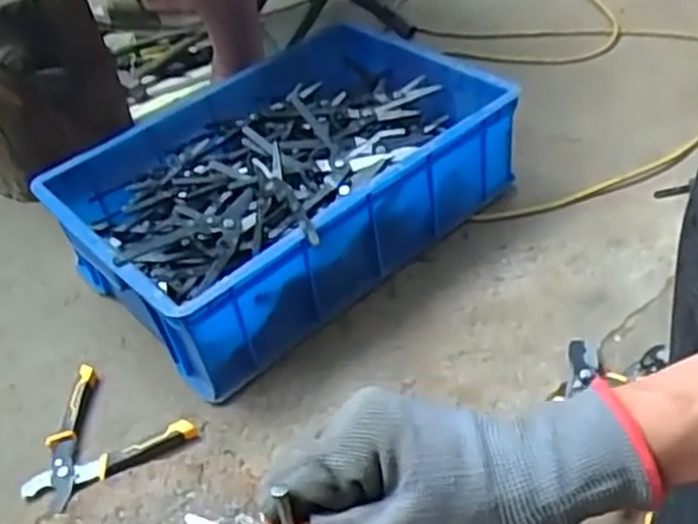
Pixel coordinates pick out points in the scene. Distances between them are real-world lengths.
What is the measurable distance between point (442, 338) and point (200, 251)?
0.28 meters

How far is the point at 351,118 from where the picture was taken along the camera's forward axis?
0.95m

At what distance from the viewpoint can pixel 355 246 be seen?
2.823 ft

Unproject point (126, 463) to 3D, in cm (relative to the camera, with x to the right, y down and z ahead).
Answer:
(-22.3, 20.3, 77.5)

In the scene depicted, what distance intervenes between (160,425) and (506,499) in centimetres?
61.3

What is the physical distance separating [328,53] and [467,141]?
0.28 metres

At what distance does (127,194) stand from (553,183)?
55.3 cm

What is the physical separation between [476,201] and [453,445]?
0.72 metres

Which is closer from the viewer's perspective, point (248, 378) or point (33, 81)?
point (248, 378)

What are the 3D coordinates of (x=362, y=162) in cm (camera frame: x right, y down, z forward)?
(1.6, -11.6, 88.7)

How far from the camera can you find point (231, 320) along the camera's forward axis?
30.82 inches

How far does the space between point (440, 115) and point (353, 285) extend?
282mm

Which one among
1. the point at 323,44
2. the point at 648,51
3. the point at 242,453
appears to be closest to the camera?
the point at 242,453

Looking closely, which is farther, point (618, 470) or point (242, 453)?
point (242, 453)

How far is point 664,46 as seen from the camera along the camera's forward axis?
3.996ft

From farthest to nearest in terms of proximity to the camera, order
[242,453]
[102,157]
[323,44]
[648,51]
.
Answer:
[648,51]
[323,44]
[102,157]
[242,453]

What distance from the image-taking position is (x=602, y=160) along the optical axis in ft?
3.46

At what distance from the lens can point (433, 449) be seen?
0.28m

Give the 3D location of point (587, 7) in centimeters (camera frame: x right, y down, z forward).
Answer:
(41.6, -44.4, 132.8)

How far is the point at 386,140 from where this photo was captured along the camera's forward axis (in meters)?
0.92

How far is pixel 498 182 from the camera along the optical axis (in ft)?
3.21

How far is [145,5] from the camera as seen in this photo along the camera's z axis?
1489 mm

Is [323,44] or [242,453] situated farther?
[323,44]
